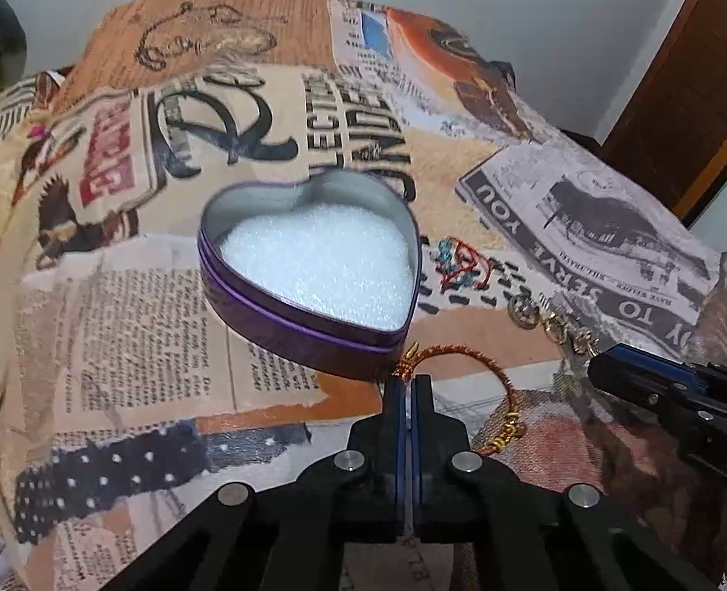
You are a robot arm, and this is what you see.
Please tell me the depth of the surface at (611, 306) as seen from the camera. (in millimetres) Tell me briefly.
About 218 millimetres.

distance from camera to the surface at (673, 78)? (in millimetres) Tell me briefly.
Close to 1179 millimetres.

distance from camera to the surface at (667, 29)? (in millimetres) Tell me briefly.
1086 millimetres, roughly.

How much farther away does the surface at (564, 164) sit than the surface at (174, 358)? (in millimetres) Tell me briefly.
About 187 millimetres further away.

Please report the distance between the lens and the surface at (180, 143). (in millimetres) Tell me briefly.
Estimated at 207 millimetres.

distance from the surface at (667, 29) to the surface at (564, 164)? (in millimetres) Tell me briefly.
Around 2034 millimetres, point to point.

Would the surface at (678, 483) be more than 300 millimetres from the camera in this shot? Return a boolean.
false

